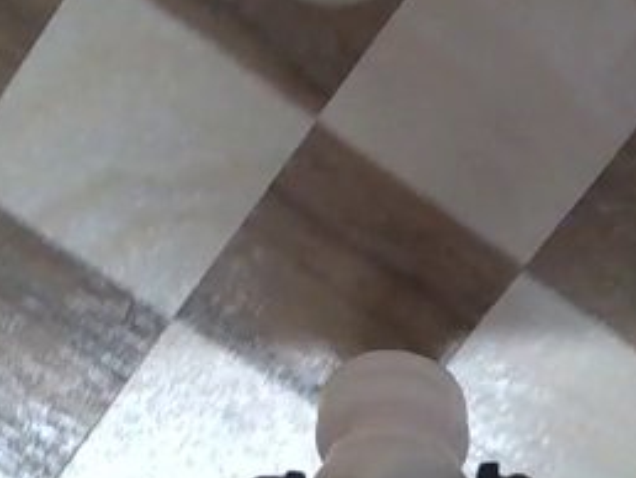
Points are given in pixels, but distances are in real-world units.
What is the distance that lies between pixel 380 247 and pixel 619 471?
44 mm

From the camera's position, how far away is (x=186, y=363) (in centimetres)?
12.0

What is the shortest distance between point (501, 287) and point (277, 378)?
1.18 inches

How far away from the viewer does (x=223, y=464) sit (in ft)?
0.410

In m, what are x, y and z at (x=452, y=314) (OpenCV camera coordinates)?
(0.017, 0.009, 0.118)

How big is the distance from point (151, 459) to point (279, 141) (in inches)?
1.76

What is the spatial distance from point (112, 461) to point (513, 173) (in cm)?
6.2

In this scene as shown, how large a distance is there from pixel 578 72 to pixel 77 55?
2.23 inches

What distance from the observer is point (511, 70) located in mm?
108

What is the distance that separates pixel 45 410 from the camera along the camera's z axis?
4.84 inches

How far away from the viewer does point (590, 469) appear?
124 millimetres

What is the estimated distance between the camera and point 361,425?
10.6cm

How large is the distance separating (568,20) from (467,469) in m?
0.058

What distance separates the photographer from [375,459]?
91 mm

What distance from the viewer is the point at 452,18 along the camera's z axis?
106 millimetres

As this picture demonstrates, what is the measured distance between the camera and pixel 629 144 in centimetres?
11.0

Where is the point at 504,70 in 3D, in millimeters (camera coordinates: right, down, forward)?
(21, -19, 108)

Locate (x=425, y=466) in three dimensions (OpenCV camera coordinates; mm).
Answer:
(10, 21, 91)
